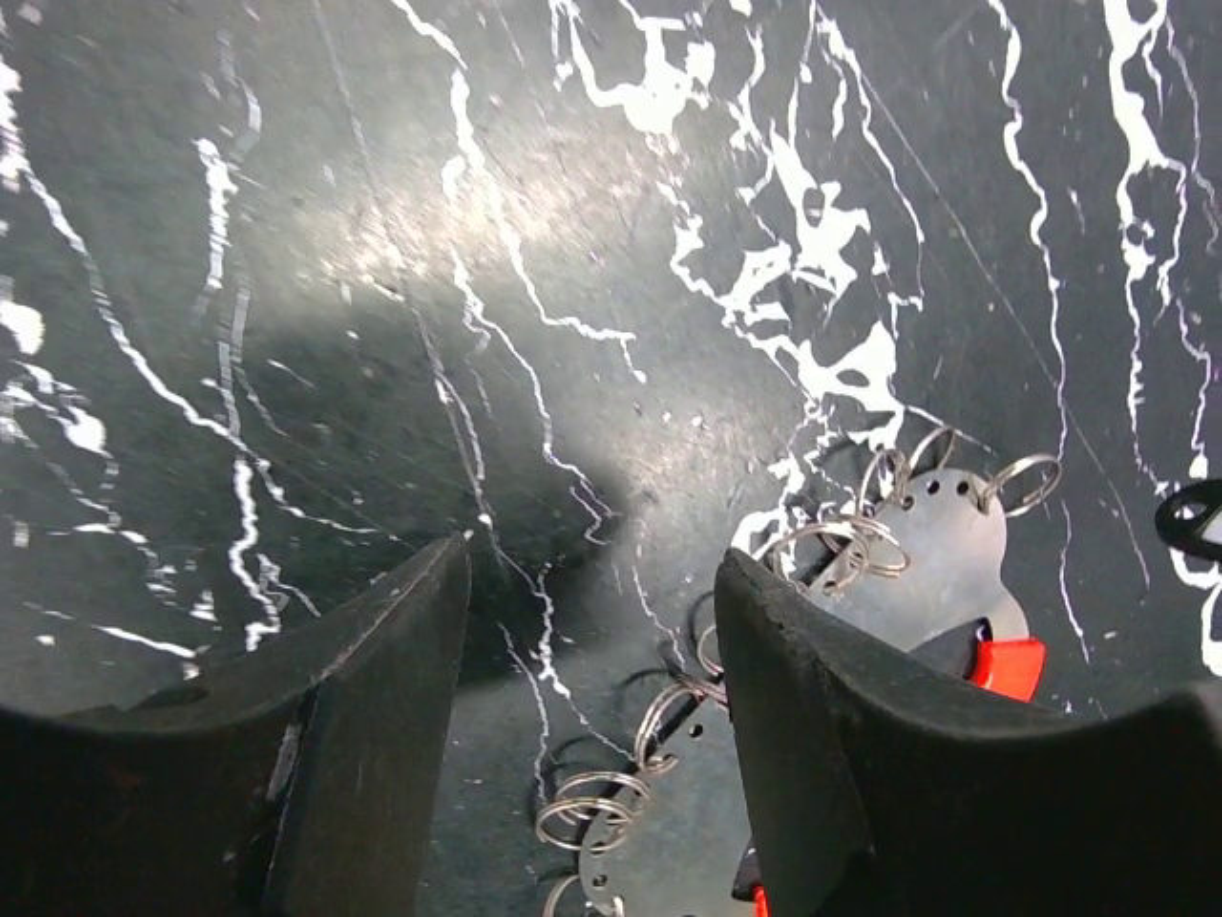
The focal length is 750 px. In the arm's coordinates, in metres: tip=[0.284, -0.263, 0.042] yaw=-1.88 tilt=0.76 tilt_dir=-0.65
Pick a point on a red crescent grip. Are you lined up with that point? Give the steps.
Red crescent grip: at (1007, 667)
Going straight down, the gripper lands at: (558, 528)
Error right in the picture ≈ 0.129 m
Error up in the picture ≈ -0.049 m
Picture right, in the arm's axes = (cos(yaw), sin(yaw)) = (cos(-1.88), sin(-1.88)) = (-0.304, -0.953)
Picture up, in the arm's axes = (-sin(yaw), cos(yaw)) = (0.953, -0.304)
Move = error right · picture right + error up · picture up = 0.129 · (-0.304, -0.953) + (-0.049) · (0.953, -0.304) = (-0.086, -0.108) m
Target = tip + move = (0.284, -0.263) + (-0.086, -0.108) = (0.198, -0.371) m
Length of the move = √((-0.086)² + (-0.108)²) = 0.138 m
Lined up (within 0.02 m)? 0.138 ≥ 0.02, so no
